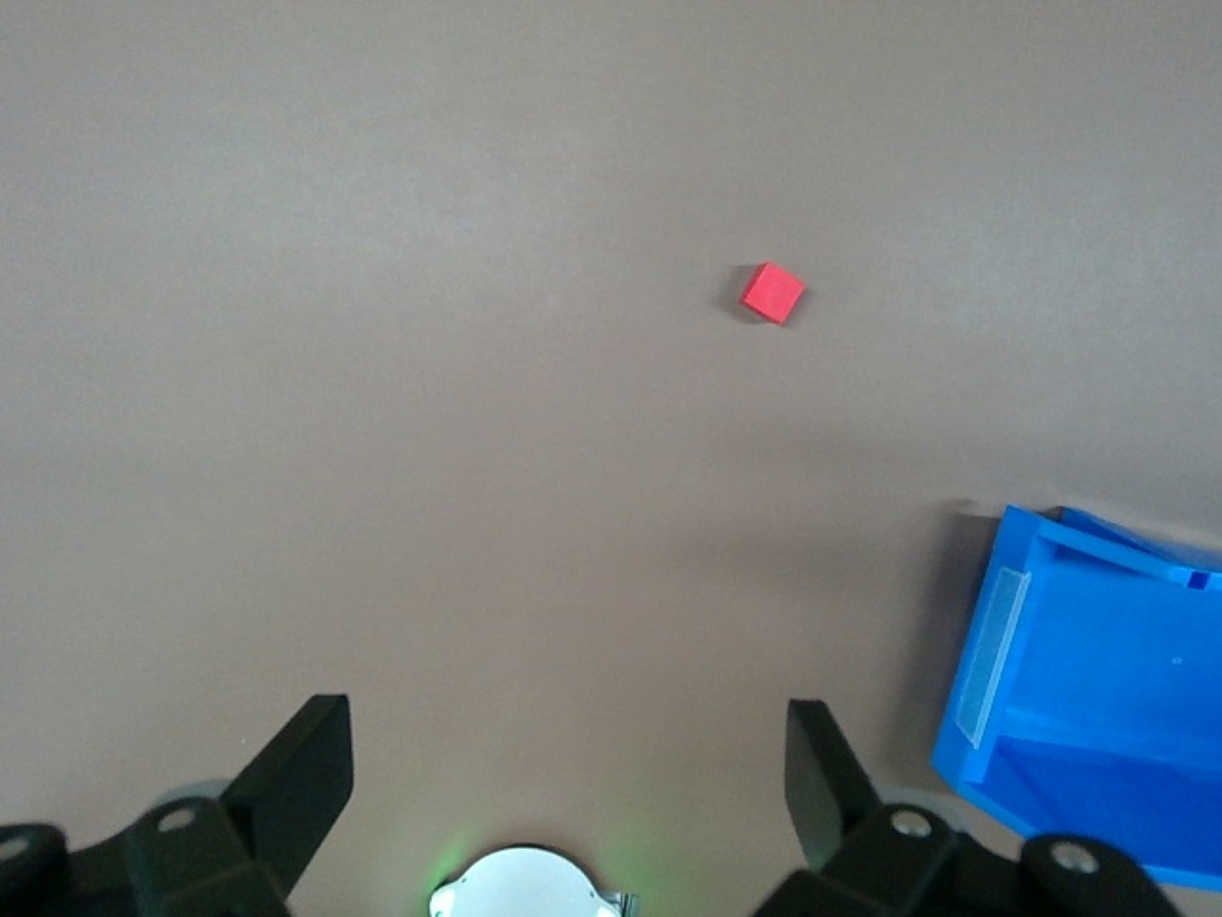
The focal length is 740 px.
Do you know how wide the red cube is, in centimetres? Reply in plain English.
Maybe 3.9 cm.

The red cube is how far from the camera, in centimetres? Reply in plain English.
Roughly 58.0 cm.

